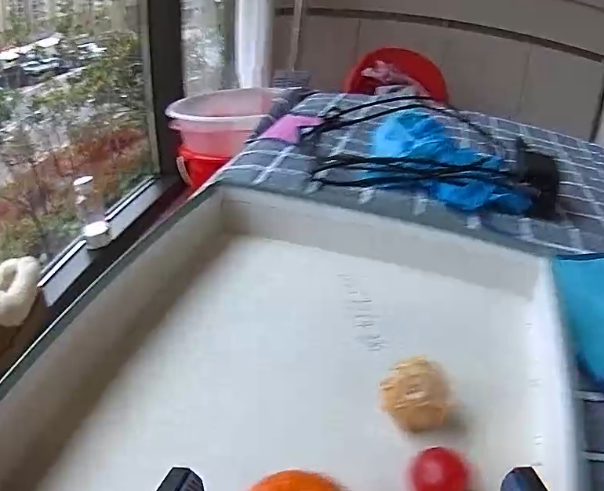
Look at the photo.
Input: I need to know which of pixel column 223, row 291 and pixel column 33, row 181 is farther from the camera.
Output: pixel column 33, row 181
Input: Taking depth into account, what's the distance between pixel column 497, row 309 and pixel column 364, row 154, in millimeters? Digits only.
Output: 242
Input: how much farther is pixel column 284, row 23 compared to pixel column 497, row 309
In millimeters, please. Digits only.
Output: 1275
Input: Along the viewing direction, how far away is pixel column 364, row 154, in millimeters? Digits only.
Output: 453
